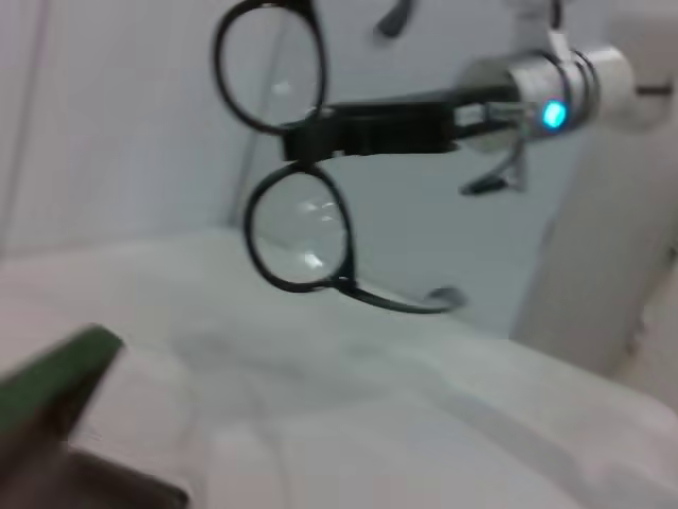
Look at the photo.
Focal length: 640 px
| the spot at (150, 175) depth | 67.8 cm |
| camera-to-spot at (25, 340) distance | 41.7 cm |
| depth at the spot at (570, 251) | 148.3 cm |
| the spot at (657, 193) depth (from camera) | 158.1 cm |
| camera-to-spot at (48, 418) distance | 26.8 cm |
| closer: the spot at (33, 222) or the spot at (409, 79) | the spot at (33, 222) |
